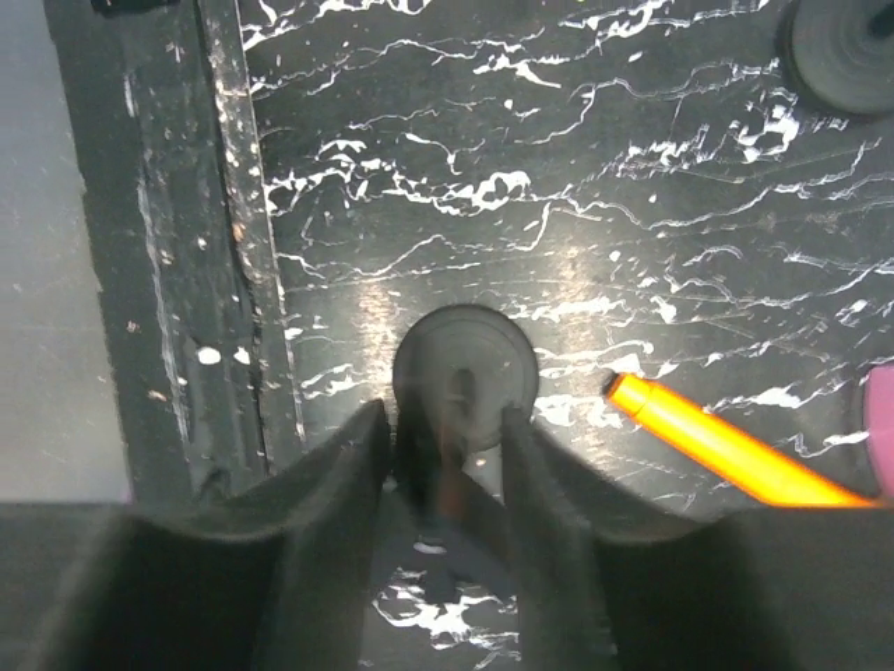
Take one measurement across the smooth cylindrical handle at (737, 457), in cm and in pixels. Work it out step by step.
Physical size ≈ 3.2 cm
Opposite edges: (726, 478), (749, 437)
Size in pixels = √((749 - 726)² + (478 - 437)²) = 47 px
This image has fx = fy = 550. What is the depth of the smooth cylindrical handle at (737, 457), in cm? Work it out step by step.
Depth = focal length · physical size / size in pixels = 550 · 3.2 / 47 = 37.4 cm
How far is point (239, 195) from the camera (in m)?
0.434
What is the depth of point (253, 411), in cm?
44.0
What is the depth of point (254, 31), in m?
0.421
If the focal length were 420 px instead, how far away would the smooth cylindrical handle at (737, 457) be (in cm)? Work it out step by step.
Depth = focal length · physical size / size in pixels = 420 · 3.2 / 47 = 28.6 cm
